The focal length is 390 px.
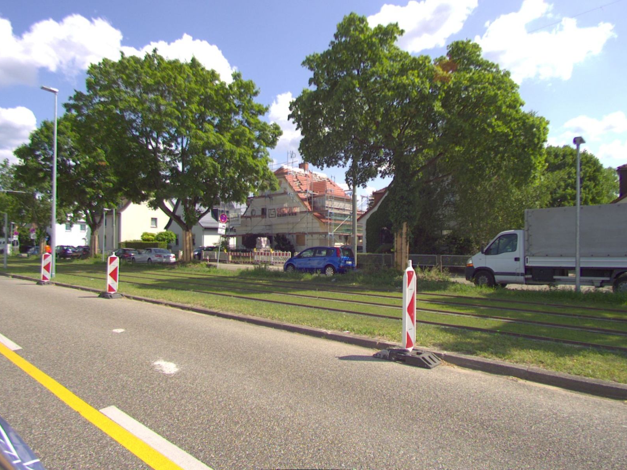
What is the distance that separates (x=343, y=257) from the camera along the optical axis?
1889 centimetres

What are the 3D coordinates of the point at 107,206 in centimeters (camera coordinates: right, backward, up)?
(-1941, -3669, 261)

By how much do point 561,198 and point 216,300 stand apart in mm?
36934

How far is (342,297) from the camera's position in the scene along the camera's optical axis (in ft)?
38.7

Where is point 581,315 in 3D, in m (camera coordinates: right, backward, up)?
(5.82, -8.56, -1.70)

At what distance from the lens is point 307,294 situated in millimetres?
12459

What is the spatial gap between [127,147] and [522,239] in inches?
846

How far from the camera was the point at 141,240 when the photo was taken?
50282 mm

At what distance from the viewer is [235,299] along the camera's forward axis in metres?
11.3

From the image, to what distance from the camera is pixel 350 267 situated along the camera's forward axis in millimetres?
15773

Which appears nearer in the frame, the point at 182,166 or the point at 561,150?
the point at 182,166

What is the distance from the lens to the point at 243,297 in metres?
11.5

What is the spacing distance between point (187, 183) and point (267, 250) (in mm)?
14429

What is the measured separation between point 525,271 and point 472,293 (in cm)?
240

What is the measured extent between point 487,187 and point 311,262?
9744mm

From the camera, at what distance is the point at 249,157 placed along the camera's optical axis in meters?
25.6

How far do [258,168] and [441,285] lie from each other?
1517 cm

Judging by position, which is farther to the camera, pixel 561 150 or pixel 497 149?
pixel 561 150

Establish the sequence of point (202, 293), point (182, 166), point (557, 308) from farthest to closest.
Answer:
point (182, 166)
point (202, 293)
point (557, 308)

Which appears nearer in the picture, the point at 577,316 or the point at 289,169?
the point at 577,316

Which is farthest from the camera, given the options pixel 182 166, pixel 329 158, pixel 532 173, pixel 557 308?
pixel 182 166

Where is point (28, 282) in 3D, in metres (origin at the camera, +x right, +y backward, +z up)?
(-12.56, -17.07, -2.04)

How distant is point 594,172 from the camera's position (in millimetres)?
38929
